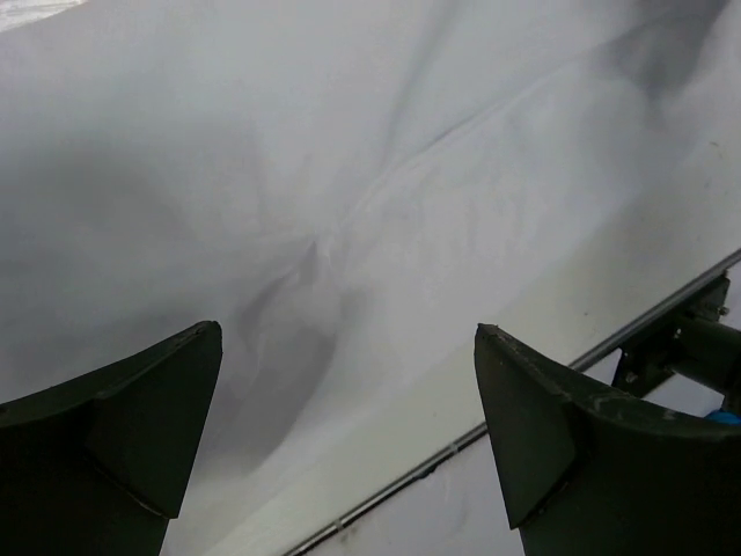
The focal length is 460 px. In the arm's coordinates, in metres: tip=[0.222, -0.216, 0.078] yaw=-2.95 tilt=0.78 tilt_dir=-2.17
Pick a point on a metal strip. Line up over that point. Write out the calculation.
Metal strip: pixel (616, 341)
Where the gripper would land: (269, 280)
Error right in the picture ~ 0.322 m
Error up in the picture ~ -0.125 m
Picture right, in the arm's axes = (cos(yaw), sin(yaw)) = (cos(-2.95), sin(-2.95)) = (-0.982, -0.190)
Picture up, in the arm's axes = (-sin(yaw), cos(yaw)) = (0.190, -0.982)
Move = error right * picture right + error up * picture up = 0.322 * (-0.982, -0.190) + (-0.125) * (0.190, -0.982) = (-0.340, 0.062) m
Target = tip + move = (0.222, -0.216) + (-0.340, 0.062) = (-0.118, -0.154) m
Distance to move = sqrt((-0.340)**2 + 0.062**2) = 0.346 m
Lined up before the move (within 0.02 m)? 0.346 >= 0.02, so no
